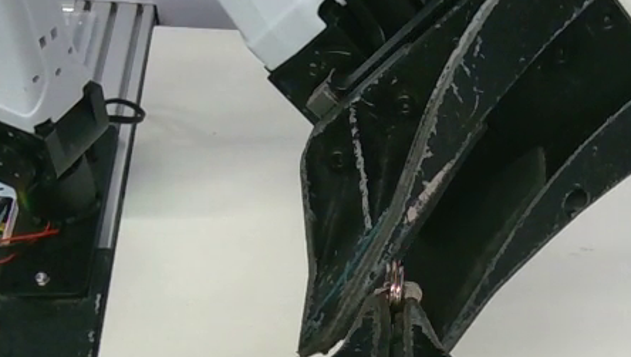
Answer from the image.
What's the depth to point (515, 195)?
Answer:
Somewhere near 17.0 cm.
Tell me if point (623, 96) is beyond 30 cm from the camera.
Answer:
no
Check which of point (533, 350) and point (559, 110) is farther from the camera.
Answer:
Point (533, 350) is further.
Give me the depth of point (459, 241).
Answer:
It's roughly 17.4 cm from the lens.
How far is point (559, 110) away from point (515, 195)?
Answer:
Close to 2.8 cm.
Say how far point (533, 350) is from point (459, 241).
Answer:
They're about 41.1 cm apart.
